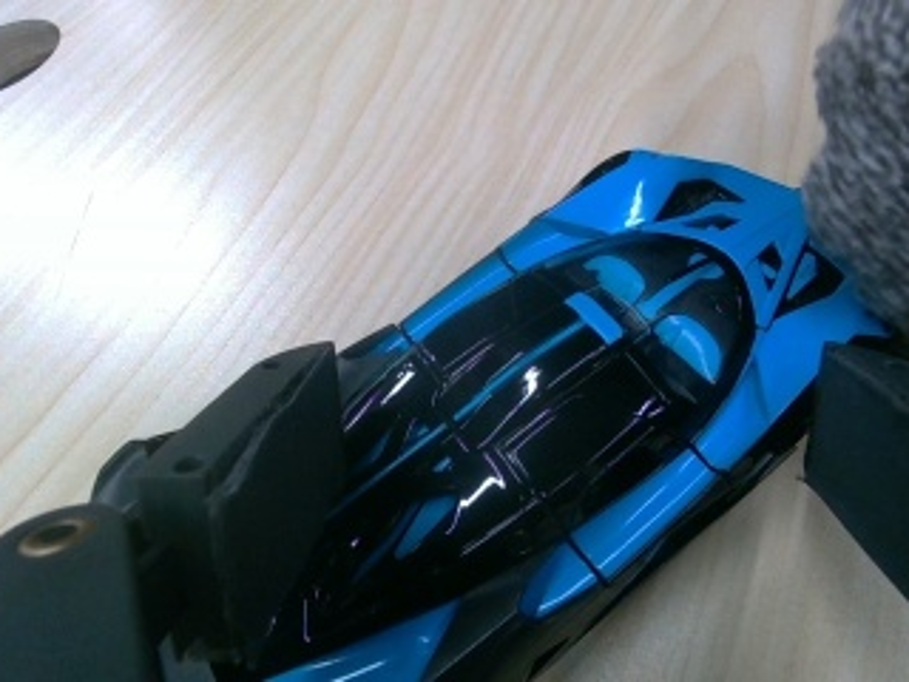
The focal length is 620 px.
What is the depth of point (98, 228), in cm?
18.1
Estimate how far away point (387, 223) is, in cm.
16.6
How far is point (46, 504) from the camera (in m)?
0.139
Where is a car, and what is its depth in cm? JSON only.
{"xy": [572, 407], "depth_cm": 9.5}
